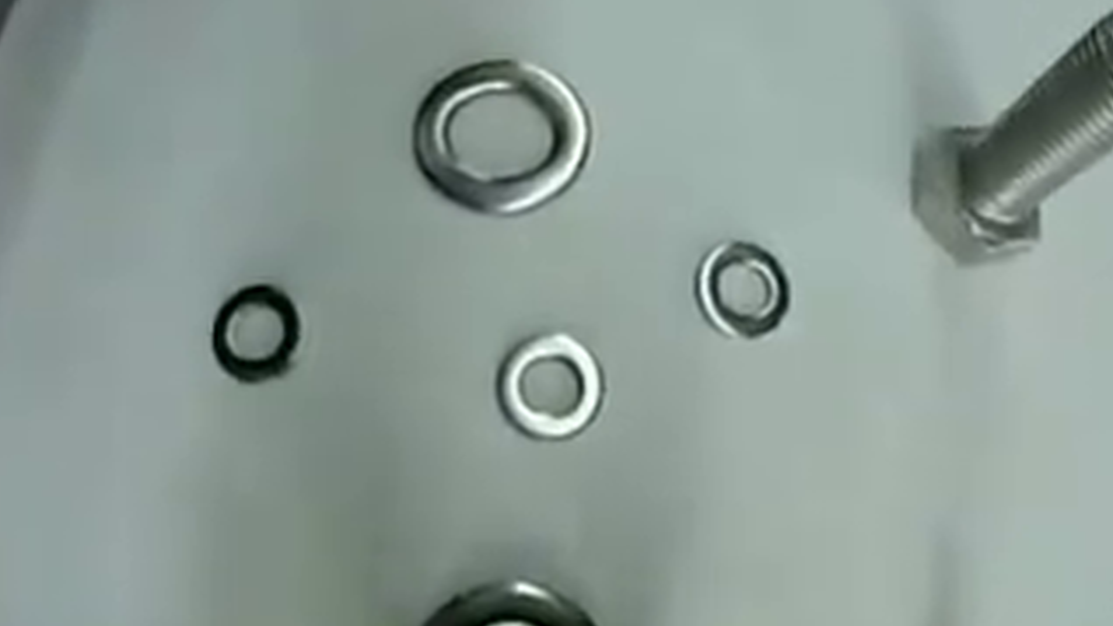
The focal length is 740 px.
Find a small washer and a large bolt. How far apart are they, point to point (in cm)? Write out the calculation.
Small washer: at (551, 351), depth ≈ 13.5 cm
Large bolt: at (988, 180), depth ≈ 12.1 cm
Difference across the image ≈ 9.5 cm
Depth difference = 13.5 − 12.1 = 1.4 cm
Total distance = √(difference across the image² + depth difference²) = √(9.5² + 1.4²) = 9.6 cm
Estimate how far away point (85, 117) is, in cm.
15.2
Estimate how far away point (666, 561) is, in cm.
12.5
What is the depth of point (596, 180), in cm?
14.3
